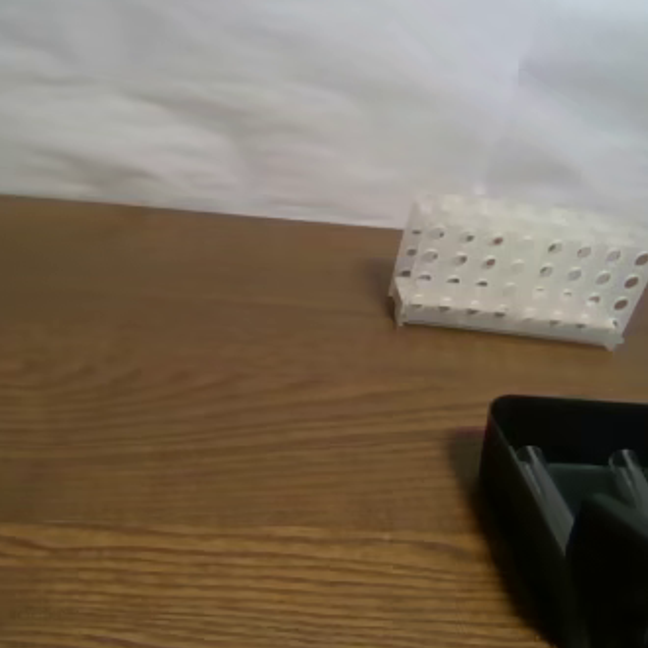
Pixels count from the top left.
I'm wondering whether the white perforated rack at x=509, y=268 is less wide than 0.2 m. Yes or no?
yes
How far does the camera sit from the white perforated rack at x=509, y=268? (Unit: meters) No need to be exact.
roughly 0.47 m
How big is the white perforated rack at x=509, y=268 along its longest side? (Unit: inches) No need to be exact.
roughly 7 in
